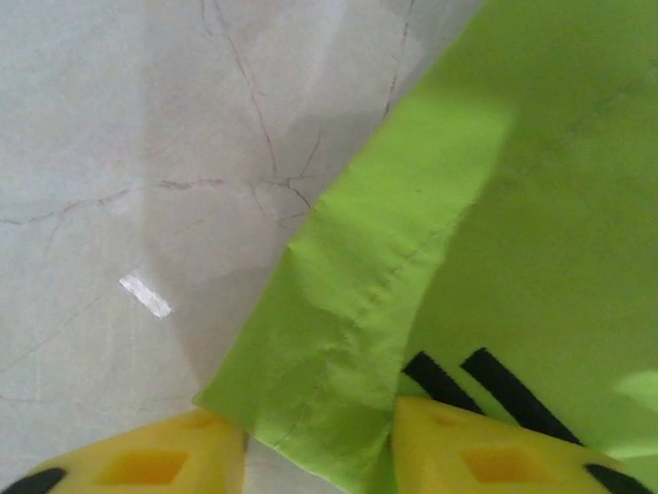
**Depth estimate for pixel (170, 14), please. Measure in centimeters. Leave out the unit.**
7.9

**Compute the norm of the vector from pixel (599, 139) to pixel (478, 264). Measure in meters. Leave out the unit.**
0.030

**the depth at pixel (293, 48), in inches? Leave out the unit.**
3.1

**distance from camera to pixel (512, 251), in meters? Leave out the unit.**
0.082

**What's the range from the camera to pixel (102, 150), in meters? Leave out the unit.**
0.082

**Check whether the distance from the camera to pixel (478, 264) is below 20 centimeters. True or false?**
True.

